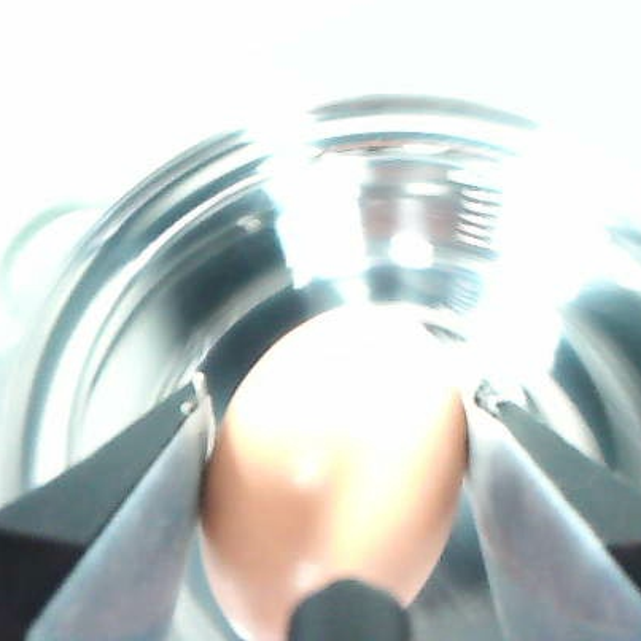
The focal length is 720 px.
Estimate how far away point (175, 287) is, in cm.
24.2
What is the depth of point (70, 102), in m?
0.434
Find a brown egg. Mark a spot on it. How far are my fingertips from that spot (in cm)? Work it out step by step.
Where the fingertips would meet: at (336, 395), depth ~ 13.4 cm
Brown egg: at (336, 466), depth ~ 10.8 cm
Forward = object depth - fingertip depth = 10.8 - 13.4 = -2.6 cm
Right of the fingertips ~ 0.0 cm
Down from the fingertips ~ 0.6 cm
Total distance = sqrt(forward**2 + right**2 + down**2) = sqrt((-2.6)**2 + 0.0**2 + 0.6**2) = 2.7 cm
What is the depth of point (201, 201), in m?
0.234
